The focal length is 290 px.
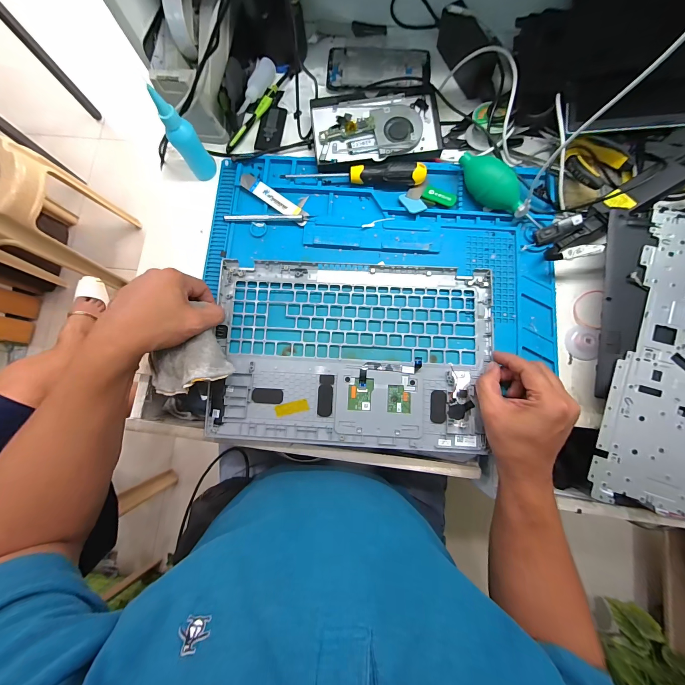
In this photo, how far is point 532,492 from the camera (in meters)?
0.313

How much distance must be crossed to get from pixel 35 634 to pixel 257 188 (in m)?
0.484

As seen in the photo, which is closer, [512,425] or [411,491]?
[512,425]

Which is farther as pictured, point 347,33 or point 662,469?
point 347,33

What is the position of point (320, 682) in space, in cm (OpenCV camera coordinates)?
(-1.3, 20.5, 17.7)

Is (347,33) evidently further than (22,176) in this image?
No

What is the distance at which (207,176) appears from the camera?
17.18 inches

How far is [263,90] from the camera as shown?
1.450 feet

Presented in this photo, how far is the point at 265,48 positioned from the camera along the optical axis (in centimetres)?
45.8

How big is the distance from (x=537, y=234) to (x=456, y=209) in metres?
0.111

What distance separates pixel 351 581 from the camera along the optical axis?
0.786 feet

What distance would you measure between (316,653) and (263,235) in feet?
1.418

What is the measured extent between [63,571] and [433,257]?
510mm

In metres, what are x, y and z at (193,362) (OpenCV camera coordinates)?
(-0.164, 0.022, 0.322)

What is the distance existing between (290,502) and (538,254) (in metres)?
0.451

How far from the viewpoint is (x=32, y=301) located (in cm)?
119.6

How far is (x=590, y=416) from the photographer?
0.365 metres

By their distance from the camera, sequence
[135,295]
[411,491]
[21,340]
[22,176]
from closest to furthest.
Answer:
1. [135,295]
2. [411,491]
3. [22,176]
4. [21,340]

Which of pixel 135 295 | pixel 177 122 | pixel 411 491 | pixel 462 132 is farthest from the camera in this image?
pixel 411 491

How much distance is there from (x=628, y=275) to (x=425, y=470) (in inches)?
13.45

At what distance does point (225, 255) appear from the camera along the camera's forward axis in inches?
16.33

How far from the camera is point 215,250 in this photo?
41.9cm

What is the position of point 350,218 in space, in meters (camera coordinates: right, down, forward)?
(0.011, -0.175, 0.414)
